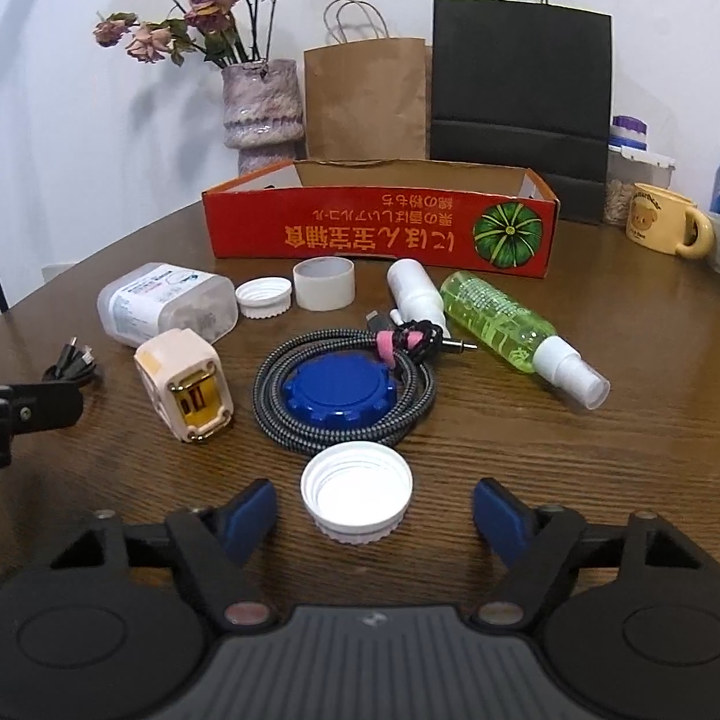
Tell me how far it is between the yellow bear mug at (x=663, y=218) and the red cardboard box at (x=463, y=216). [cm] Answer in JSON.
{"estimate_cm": 31.8}
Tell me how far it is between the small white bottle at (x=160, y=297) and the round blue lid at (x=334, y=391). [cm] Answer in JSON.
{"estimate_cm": 13.2}
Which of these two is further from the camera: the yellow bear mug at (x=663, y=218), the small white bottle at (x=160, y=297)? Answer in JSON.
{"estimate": "yellow bear mug"}
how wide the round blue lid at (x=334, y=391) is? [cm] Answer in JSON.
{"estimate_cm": 5.4}
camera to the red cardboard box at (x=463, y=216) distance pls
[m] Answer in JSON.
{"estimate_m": 0.336}
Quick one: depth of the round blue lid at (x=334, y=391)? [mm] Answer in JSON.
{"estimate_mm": 199}
